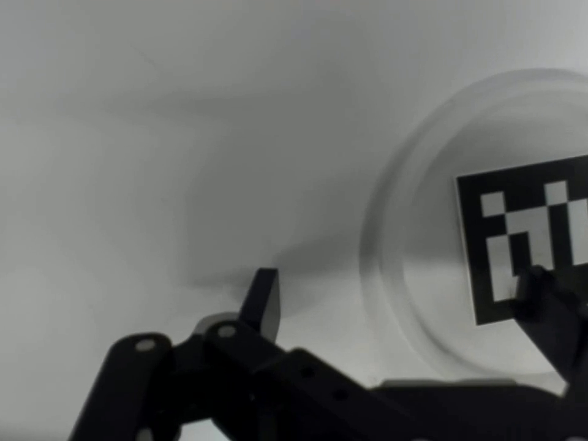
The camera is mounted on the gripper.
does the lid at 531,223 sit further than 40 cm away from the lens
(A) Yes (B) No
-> B
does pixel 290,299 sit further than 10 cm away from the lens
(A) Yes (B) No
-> A
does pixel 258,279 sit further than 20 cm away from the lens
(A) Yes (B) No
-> B
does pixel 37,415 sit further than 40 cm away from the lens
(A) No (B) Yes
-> A
